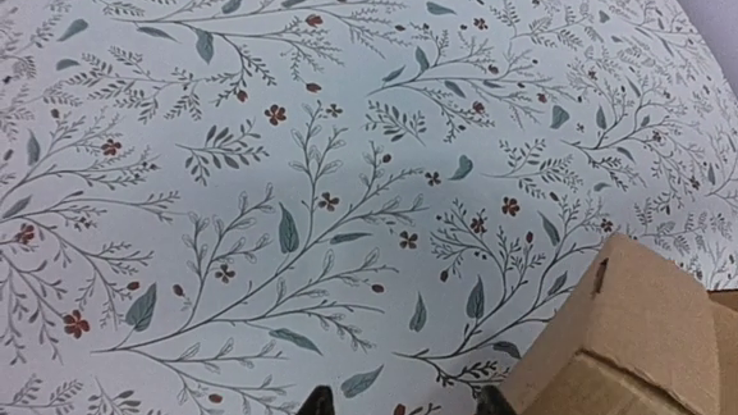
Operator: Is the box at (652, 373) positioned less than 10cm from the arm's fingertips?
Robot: yes
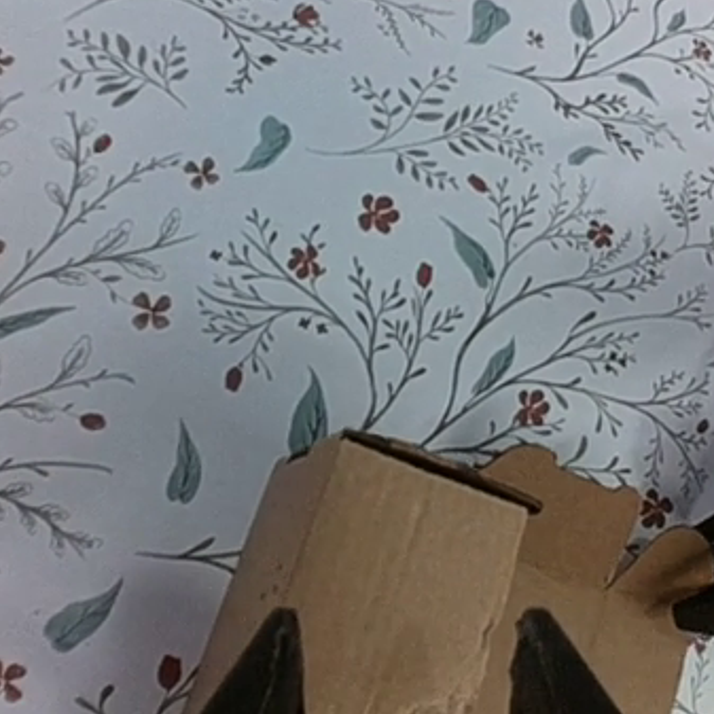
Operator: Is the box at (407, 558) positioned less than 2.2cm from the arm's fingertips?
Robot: no
